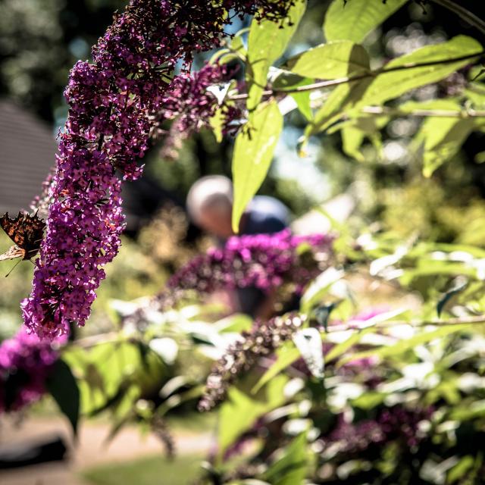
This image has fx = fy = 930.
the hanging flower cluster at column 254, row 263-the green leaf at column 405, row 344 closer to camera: the green leaf
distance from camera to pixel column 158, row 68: 0.595 m
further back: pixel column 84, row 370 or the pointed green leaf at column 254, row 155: pixel column 84, row 370
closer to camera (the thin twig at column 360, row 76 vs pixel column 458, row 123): the thin twig at column 360, row 76
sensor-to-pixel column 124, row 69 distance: 0.584 m
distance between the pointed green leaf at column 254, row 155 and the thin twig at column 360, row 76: 0.093 m
